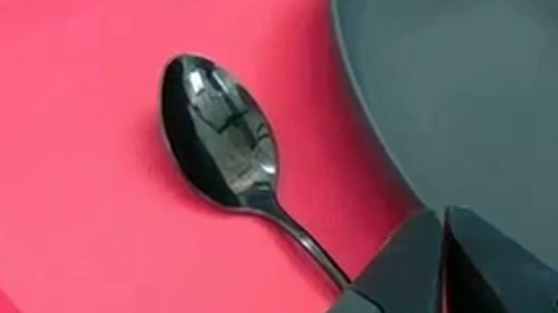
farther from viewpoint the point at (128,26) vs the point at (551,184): The point at (551,184)
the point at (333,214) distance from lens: 0.224 metres
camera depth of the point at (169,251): 0.195 metres
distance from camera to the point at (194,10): 0.241 metres
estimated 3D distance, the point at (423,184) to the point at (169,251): 0.098 metres
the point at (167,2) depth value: 0.238 metres
